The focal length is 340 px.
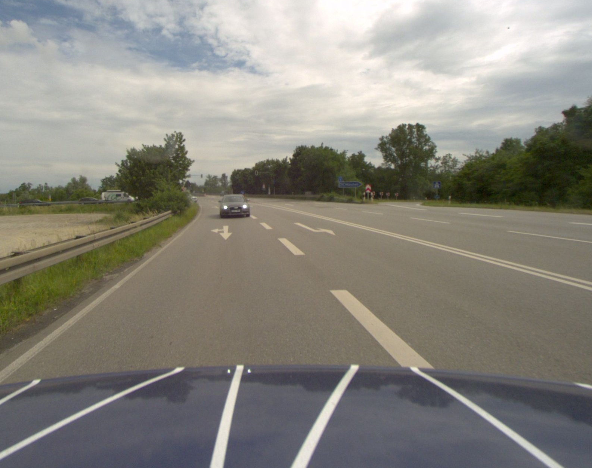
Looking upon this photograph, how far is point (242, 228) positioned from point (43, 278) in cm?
1060

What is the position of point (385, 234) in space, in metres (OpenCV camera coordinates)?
(2.96, -0.06, 12.54)

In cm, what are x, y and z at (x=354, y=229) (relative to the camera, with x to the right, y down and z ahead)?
(217, -24, 1411)

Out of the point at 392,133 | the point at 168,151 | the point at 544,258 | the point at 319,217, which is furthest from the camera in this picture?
the point at 392,133

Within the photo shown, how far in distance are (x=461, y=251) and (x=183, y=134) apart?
1408 inches

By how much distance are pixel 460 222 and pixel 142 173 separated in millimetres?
30510

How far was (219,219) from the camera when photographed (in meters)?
21.2

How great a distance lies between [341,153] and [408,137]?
34.5 meters

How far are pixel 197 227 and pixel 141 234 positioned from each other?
5612 millimetres

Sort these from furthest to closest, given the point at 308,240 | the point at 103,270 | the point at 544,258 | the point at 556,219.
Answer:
the point at 556,219 > the point at 308,240 > the point at 544,258 > the point at 103,270

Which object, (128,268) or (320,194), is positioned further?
(320,194)

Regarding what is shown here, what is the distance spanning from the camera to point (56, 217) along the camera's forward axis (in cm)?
4055

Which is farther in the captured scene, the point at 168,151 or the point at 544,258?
the point at 168,151

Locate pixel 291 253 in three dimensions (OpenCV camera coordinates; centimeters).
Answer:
(-21, 50, 911)

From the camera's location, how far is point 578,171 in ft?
106

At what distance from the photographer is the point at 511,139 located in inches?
2445

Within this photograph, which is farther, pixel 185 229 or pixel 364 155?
pixel 364 155

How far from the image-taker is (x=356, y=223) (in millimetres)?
16333

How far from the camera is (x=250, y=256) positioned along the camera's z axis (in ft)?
28.7

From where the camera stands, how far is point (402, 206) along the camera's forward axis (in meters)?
27.6

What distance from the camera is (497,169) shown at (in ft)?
138

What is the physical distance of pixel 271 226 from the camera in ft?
51.3

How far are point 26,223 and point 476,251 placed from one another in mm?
40506
